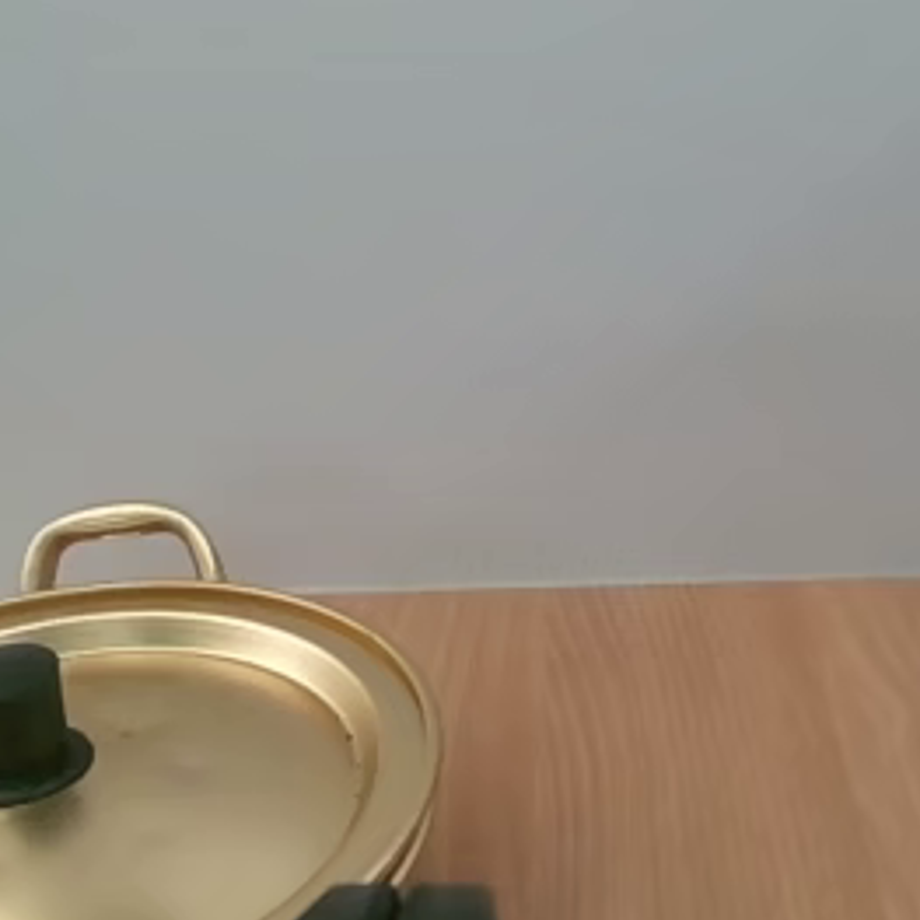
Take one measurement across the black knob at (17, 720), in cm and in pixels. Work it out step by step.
True size ~ 3.1 cm
Opposite edges: (6, 643), (29, 802)
Size in pixels = sqrt((29 - 6)**2 + (802 - 643)**2) = 161 px
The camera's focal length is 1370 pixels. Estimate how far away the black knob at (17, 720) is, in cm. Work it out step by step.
Distance = focal length * true size / size in pixels = 1370 * 3.1 / 161 = 26.4 cm
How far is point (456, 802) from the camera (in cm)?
38.8
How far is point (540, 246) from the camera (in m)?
0.443
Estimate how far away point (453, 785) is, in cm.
39.6
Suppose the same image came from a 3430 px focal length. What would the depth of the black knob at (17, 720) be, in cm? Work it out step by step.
Distance = focal length * true size / size in pixels = 3430 * 3.1 / 161 = 66.0 cm
